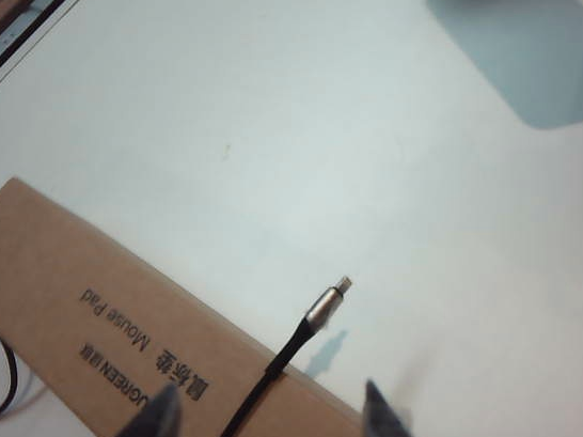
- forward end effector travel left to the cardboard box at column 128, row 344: 10cm
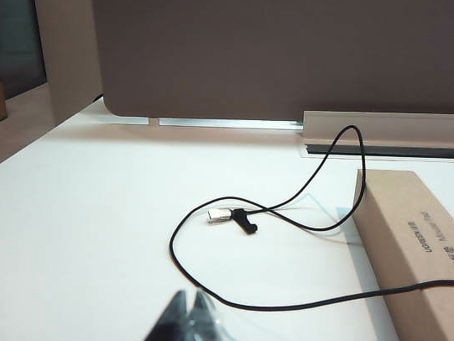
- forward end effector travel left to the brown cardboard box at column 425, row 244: 18cm
